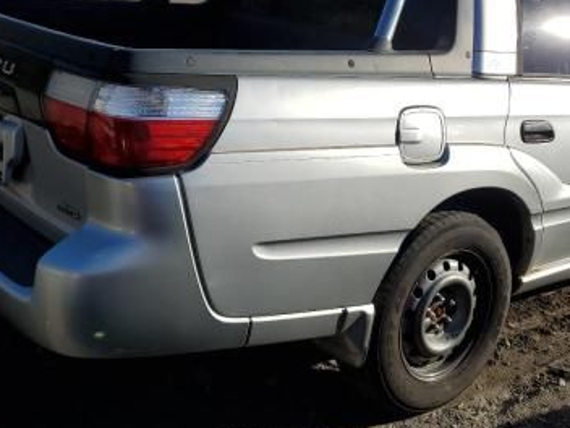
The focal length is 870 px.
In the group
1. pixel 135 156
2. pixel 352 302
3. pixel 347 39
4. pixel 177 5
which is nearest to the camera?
pixel 135 156

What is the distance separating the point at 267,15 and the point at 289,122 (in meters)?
1.71

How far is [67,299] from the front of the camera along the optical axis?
2.61m

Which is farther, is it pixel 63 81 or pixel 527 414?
pixel 527 414

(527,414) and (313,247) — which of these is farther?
(527,414)

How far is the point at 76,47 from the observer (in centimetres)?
271

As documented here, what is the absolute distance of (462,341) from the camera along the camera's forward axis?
3.55 metres

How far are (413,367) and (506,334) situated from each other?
1037 millimetres

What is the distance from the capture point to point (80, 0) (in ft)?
14.9

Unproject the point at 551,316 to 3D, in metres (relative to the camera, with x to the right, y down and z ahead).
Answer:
(1.40, 0.54, 4.55)

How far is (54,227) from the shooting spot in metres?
2.87

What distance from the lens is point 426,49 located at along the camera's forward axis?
328 cm

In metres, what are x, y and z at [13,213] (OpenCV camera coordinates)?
(-0.95, 0.00, 3.14)

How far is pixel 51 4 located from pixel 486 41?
7.32 ft

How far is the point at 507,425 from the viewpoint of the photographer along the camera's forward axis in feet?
11.3

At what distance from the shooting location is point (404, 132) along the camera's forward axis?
9.89ft

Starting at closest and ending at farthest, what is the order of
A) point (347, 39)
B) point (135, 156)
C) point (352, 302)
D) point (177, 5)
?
point (135, 156)
point (352, 302)
point (347, 39)
point (177, 5)

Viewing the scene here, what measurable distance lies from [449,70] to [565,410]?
1.50 metres

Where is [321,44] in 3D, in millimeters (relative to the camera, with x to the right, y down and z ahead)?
(160, -744, 3808)

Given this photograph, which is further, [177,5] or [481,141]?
[177,5]

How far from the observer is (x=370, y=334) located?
10.3 ft

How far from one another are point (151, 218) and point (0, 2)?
6.77 ft

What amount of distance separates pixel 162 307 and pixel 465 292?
134 centimetres
